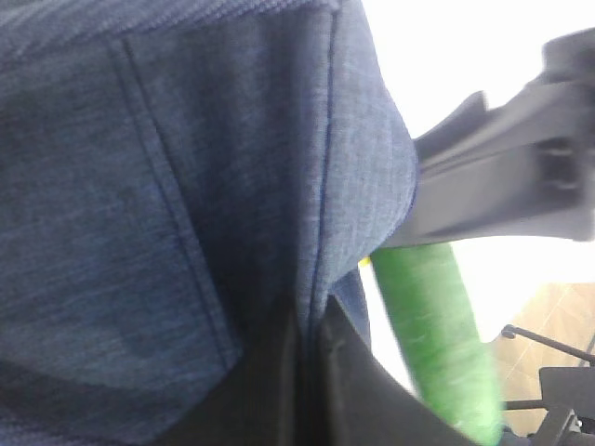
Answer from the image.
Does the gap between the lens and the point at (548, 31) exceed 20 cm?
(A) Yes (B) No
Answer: A
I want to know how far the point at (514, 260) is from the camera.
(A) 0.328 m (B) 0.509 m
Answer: B
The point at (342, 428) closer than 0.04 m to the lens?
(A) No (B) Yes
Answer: A
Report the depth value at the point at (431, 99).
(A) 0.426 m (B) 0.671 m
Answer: A
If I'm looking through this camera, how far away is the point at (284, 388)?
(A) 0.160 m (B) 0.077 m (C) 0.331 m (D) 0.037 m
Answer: B
